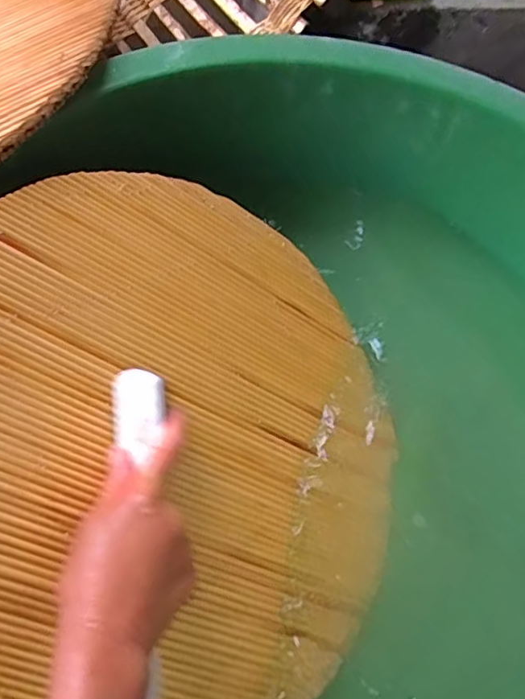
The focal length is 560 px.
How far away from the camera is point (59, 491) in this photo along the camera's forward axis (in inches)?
15.24

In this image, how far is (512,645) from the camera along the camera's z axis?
1.637 ft

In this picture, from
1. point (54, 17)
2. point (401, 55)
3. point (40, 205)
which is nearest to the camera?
point (40, 205)

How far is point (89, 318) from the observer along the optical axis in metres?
0.417

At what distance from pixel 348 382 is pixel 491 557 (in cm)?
17.5

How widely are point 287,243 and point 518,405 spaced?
265mm

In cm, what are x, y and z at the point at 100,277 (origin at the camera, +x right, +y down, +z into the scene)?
(-13.0, -5.8, 42.9)

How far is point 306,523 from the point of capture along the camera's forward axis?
0.495 metres

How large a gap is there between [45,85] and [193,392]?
0.924 ft

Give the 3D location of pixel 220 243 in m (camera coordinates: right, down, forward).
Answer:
(-0.040, -0.098, 0.500)

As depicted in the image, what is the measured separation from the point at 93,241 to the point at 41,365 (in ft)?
0.355

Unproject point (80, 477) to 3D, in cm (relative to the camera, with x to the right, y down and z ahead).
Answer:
(-12.9, 8.8, 39.6)

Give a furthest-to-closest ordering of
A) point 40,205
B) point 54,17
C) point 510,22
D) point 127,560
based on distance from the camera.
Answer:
point 510,22, point 54,17, point 40,205, point 127,560

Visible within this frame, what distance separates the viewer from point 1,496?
14.45 inches

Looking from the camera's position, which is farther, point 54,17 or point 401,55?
point 401,55

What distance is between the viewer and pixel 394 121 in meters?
0.557

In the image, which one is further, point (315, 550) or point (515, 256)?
point (515, 256)

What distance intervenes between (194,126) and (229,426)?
290 millimetres

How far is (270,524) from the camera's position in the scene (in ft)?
1.580

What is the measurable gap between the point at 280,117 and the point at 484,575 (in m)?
0.443

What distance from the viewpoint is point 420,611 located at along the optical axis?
1.644ft

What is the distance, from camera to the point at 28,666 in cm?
36.3
